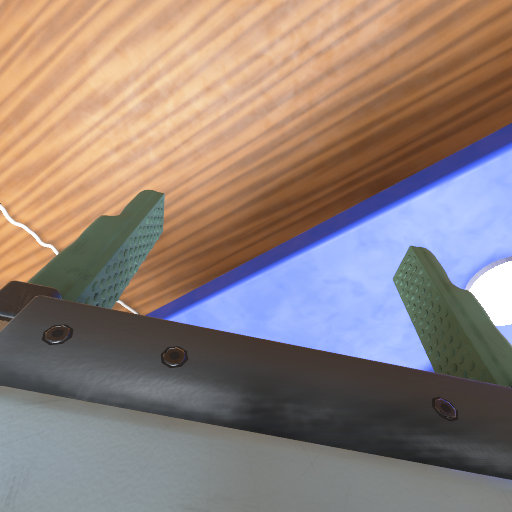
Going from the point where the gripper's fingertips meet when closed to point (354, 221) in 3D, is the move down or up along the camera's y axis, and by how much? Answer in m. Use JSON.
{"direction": "up", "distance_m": 0.031}

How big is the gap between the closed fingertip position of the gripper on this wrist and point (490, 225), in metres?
0.316

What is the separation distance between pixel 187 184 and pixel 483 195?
3.247 ft

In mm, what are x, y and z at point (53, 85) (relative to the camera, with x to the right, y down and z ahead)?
(-640, -539, 1044)

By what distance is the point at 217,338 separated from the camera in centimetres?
6.4

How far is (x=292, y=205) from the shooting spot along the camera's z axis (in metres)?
1.193

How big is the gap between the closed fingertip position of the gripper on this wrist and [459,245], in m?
0.308

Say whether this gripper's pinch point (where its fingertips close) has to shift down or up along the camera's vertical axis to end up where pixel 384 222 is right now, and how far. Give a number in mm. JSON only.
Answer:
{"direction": "up", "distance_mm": 29}

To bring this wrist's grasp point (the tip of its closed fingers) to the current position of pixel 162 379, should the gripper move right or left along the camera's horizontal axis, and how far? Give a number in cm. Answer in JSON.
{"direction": "left", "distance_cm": 2.8}

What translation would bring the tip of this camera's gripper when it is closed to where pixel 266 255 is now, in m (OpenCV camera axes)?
(0.001, 0.008, 0.287)

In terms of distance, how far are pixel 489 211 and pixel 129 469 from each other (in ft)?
1.343

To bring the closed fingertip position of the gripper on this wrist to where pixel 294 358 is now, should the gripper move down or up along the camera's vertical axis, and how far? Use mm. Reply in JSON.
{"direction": "down", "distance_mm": 28}

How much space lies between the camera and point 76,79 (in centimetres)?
102.9

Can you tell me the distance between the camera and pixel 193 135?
109.0 centimetres

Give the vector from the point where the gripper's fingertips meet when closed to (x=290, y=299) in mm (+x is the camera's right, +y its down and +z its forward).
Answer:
(32, 65, 281)

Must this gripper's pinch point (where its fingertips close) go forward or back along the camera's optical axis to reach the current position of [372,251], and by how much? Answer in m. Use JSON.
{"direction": "forward", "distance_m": 0.233}

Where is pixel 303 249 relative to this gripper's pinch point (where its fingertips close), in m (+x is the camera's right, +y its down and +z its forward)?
(0.044, 0.001, 0.244)

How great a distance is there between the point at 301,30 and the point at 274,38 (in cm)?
7.6

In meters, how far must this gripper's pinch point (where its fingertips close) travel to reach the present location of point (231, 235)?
1.135

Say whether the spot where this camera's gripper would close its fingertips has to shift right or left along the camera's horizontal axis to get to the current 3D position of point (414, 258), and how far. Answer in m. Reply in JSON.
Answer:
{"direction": "right", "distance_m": 0.055}
